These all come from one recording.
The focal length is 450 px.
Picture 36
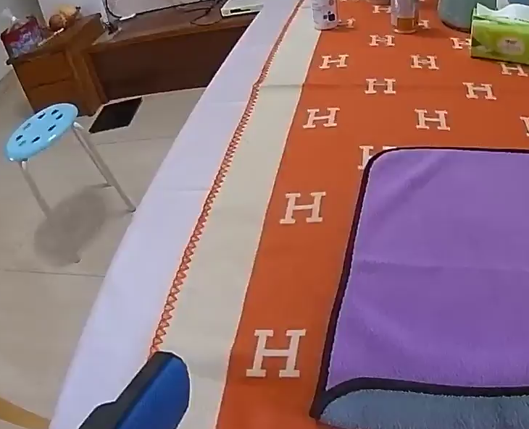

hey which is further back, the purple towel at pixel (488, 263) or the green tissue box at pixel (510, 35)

I'd go with the green tissue box.

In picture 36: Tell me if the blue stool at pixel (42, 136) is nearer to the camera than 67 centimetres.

nope

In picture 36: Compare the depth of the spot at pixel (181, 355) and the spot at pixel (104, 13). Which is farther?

Probably the spot at pixel (104, 13).

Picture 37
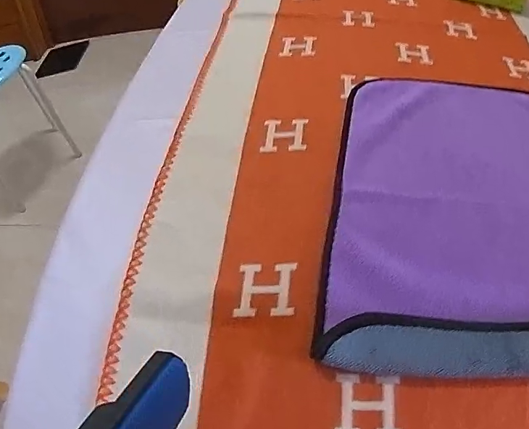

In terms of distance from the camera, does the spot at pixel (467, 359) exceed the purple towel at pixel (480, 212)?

nope

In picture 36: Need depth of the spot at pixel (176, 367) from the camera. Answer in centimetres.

Approximately 10.9 centimetres.

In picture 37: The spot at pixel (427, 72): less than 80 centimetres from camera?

yep

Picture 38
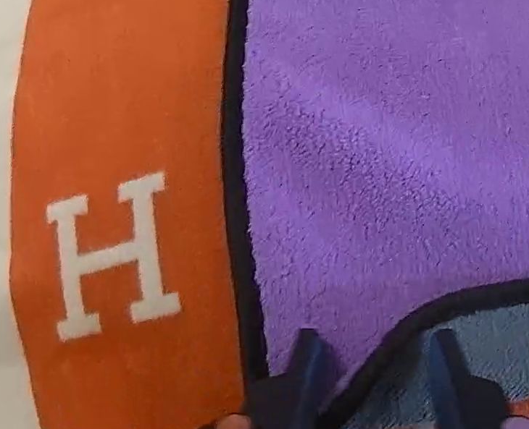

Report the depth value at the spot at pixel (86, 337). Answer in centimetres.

Maybe 13.5 centimetres.

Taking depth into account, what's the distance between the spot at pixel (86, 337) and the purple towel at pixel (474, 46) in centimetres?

Somewhere around 17.2 centimetres.

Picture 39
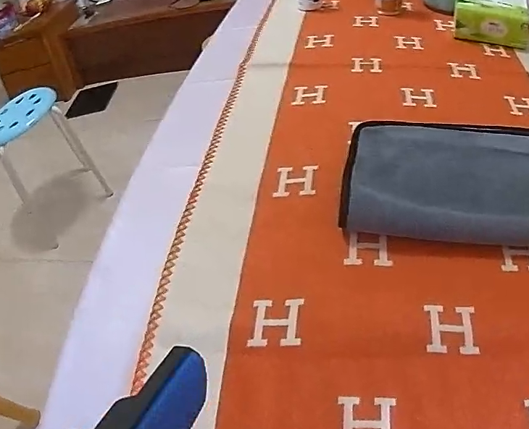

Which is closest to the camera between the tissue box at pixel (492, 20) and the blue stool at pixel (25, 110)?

The tissue box is the nearer one.

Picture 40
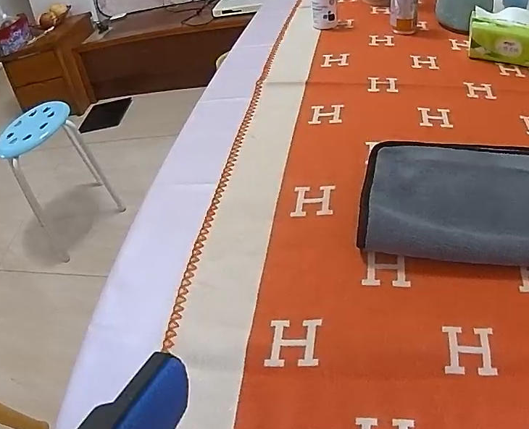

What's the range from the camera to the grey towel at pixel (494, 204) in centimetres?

Close to 42.2 centimetres.

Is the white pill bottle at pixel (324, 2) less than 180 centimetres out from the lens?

yep

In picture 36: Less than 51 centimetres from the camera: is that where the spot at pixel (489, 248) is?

yep

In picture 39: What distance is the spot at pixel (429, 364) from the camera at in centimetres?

32.2 centimetres.

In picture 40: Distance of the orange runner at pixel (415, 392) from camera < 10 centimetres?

nope

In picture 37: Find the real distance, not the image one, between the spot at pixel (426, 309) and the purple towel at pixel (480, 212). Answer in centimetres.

11.4 centimetres or so.

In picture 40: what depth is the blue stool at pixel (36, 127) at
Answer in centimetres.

Close to 139.2 centimetres.

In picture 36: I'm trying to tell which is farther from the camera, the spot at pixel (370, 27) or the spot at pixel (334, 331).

It's the spot at pixel (370, 27).

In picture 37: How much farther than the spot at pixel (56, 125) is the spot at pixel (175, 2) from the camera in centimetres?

by 42.6 centimetres

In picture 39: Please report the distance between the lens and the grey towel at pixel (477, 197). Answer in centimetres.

About 41.5 centimetres from the camera.

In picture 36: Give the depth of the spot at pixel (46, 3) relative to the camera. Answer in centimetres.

That's 237.8 centimetres.

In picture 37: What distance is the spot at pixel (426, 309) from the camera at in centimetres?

Somewhere near 31.1 centimetres.

